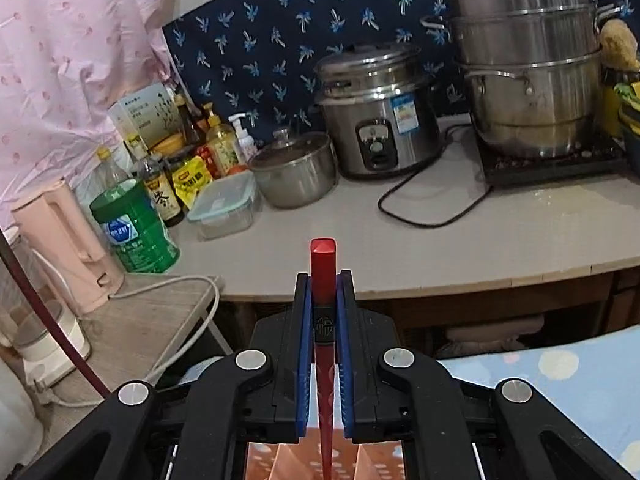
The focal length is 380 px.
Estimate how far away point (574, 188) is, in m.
0.555
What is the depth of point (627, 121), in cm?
47.6
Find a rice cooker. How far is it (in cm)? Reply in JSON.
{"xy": [375, 94], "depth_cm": 69.7}
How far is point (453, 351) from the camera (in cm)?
91.9
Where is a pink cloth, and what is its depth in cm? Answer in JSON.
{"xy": [52, 14], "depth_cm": 68.8}
